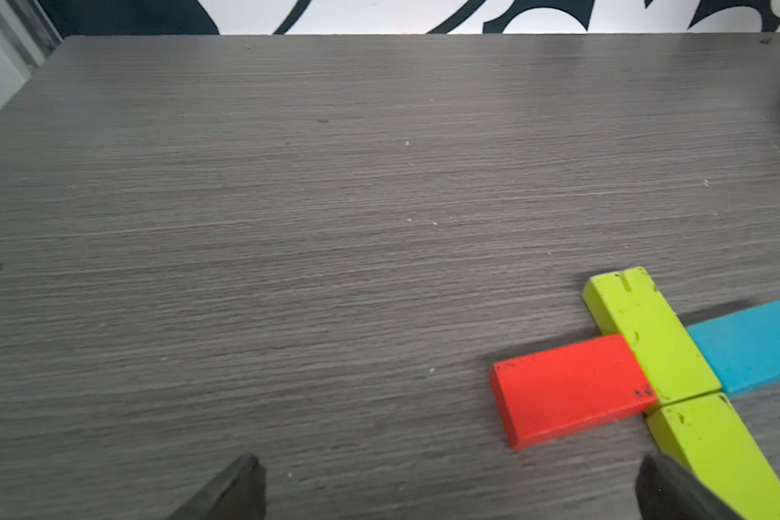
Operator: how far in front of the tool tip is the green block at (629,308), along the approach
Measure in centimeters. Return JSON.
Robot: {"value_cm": 9.3}
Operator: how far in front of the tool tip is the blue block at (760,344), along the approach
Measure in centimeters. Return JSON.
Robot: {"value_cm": 7.9}
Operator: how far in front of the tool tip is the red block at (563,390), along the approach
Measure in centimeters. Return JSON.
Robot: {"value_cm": 5.6}
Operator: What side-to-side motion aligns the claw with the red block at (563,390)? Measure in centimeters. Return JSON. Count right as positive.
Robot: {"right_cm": 4.8}
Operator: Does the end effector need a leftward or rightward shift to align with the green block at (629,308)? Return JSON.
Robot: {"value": "right"}
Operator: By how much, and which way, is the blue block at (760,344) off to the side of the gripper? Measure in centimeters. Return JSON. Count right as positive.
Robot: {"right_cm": 14.4}
